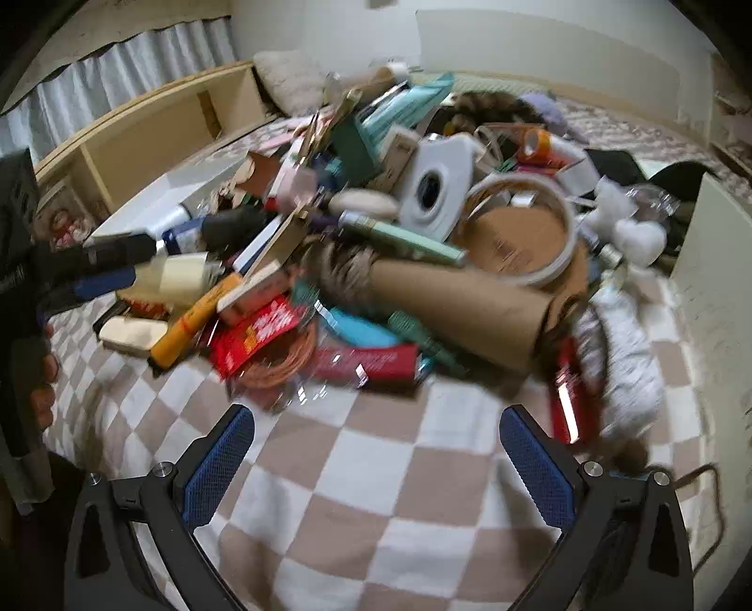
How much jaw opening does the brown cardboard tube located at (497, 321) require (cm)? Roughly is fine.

I'd say 4 cm.

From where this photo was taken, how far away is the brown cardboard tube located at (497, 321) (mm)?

About 125 mm from the camera.

